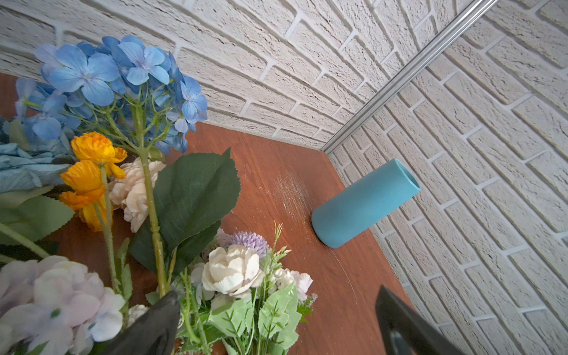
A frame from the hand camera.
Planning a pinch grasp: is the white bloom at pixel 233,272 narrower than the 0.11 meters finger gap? yes
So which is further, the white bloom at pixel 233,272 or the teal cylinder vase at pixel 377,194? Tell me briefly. The teal cylinder vase.
